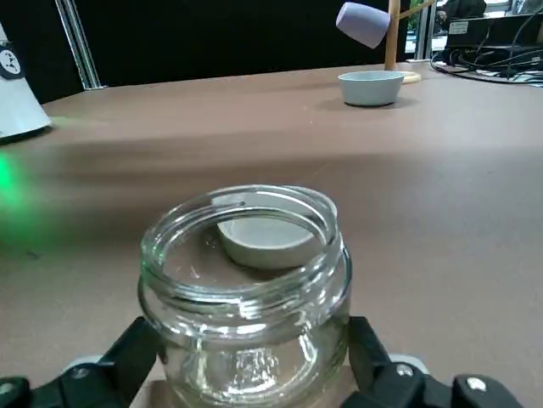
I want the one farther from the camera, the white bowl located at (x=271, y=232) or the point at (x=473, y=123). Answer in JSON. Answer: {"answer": "point at (x=473, y=123)"}
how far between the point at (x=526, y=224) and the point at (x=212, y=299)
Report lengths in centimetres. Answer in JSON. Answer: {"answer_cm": 23.2}
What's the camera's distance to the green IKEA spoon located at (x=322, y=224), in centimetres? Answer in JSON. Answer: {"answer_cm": null}
